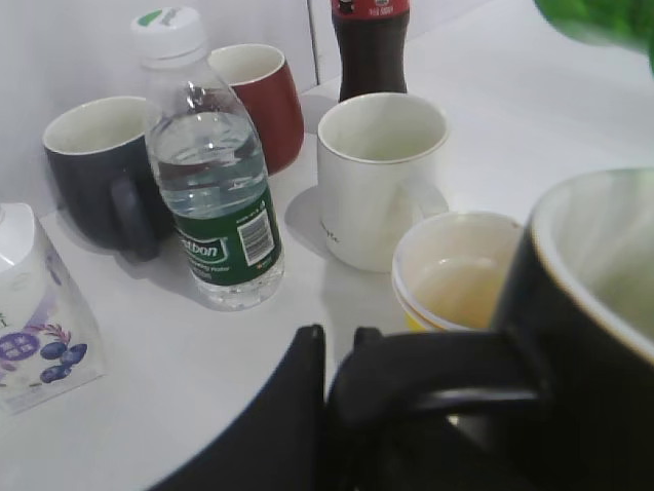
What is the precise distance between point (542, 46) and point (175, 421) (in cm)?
53.4

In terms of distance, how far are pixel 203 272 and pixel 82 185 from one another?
10.3 cm

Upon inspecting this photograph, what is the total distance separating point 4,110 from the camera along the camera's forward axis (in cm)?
36.3

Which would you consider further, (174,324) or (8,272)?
(174,324)

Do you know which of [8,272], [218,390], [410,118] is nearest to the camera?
[8,272]

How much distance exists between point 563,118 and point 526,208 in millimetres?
136

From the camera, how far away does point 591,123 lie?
1.431 feet

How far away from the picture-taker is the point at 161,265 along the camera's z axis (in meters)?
0.354

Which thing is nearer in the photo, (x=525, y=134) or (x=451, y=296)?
(x=451, y=296)

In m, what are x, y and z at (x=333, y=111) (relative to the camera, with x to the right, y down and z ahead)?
(0.004, -0.088, 0.329)

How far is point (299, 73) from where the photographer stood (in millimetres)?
527

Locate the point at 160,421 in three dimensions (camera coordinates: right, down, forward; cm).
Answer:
(-8.6, 9.1, 26.7)

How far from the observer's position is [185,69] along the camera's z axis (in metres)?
0.229

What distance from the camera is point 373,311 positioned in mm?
306

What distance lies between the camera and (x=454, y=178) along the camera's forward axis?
1.310 ft

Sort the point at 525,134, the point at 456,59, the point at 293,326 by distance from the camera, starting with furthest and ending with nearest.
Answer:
1. the point at 456,59
2. the point at 525,134
3. the point at 293,326

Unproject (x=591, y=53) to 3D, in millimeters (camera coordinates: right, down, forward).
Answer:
(280, -202, 532)

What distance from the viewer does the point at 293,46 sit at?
50.6cm

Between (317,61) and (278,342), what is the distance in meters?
0.350

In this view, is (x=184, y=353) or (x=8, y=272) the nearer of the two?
(x=8, y=272)

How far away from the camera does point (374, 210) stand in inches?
11.75

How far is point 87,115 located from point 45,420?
0.211 metres

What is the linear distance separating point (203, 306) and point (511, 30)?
1.660 ft
